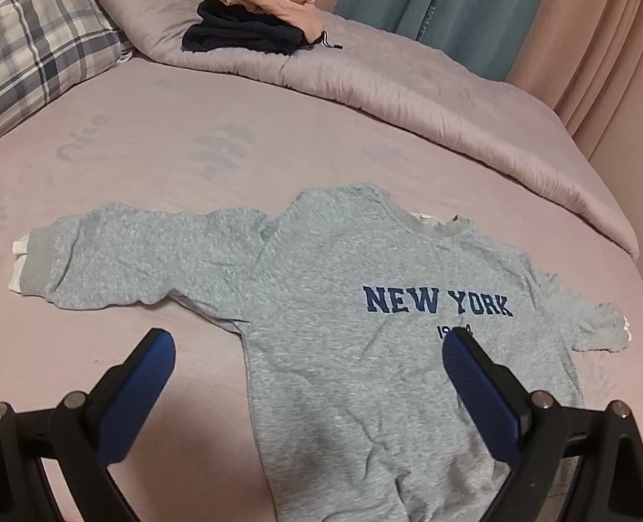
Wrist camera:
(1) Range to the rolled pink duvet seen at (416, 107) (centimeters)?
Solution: Approx. 60.0 centimeters.
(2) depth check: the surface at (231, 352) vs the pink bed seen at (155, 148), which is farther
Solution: The pink bed seen at (155, 148).
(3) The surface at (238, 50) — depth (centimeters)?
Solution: Approx. 57.2 centimeters.
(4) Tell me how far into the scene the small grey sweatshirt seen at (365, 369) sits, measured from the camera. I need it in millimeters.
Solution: Approx. 281 millimeters.
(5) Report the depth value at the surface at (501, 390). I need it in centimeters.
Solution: Approx. 7.4 centimeters.
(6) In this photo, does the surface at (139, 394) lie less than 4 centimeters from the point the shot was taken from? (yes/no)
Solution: No.
